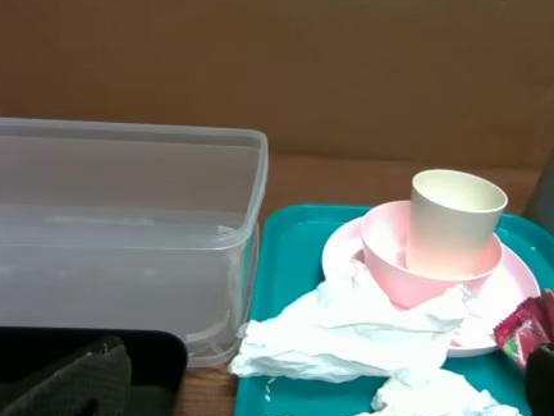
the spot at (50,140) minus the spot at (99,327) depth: 11.7 centimetres
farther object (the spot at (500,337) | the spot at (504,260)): The spot at (504,260)
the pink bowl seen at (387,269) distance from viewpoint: 31.5 centimetres
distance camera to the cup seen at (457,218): 29.6 centimetres
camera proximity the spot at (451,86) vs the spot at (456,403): The spot at (456,403)
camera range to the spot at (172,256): 24.7 centimetres
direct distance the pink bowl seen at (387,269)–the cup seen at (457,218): 6.6 centimetres
